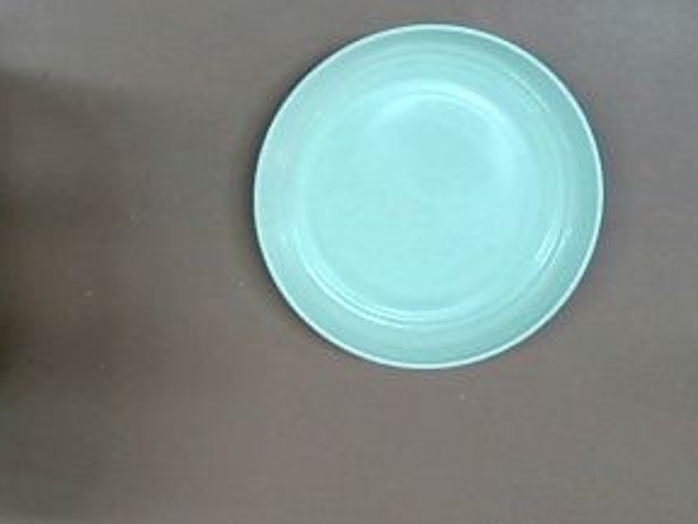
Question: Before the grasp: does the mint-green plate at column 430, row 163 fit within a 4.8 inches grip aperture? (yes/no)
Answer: no

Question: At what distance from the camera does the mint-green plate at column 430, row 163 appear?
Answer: approximately 21.7 inches

